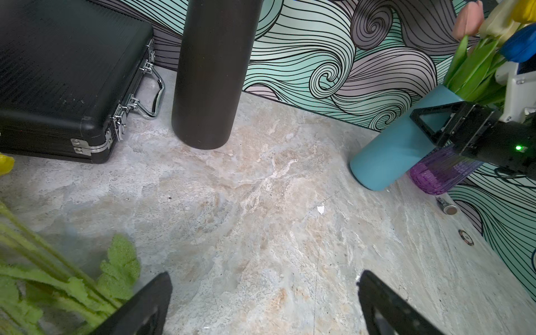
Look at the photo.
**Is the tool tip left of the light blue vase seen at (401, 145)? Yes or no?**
Yes.

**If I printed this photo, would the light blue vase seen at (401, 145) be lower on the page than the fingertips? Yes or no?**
No.

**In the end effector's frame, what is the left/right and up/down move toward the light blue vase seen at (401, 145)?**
Right 27.6 cm, down 4.1 cm.

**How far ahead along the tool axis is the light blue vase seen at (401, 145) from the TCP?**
Roughly 29.7 cm.

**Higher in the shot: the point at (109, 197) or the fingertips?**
The point at (109, 197).

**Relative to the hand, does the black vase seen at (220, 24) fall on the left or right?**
Left.

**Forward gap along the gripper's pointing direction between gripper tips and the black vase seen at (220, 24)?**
Roughly 18.7 cm.

